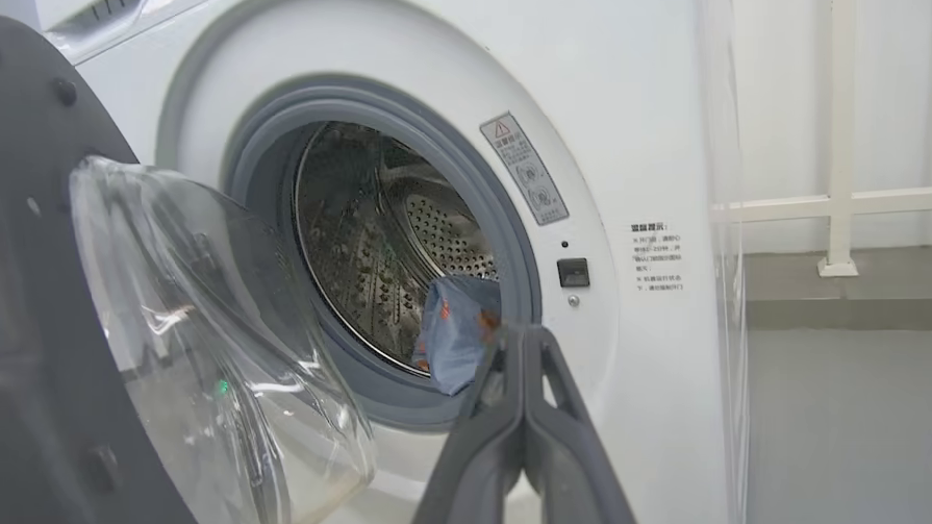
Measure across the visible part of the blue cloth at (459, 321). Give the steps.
Actual size: about 12.4 cm
Edge pixels: (443, 392), (470, 276)
Size in pixels = sqrt((470 - 443)^2 + (392 - 276)^2) = 119 px
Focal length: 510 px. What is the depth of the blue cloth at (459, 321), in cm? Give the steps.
Depth = focal length * actual size / size in pixels = 510 * 12.4 / 119 = 53.1 cm
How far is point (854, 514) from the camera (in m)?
0.614
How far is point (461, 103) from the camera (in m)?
0.345
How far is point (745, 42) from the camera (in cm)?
89.7
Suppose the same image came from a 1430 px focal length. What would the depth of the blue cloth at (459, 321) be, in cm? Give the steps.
Depth = focal length * actual size / size in pixels = 1430 * 12.4 / 119 = 149.0 cm
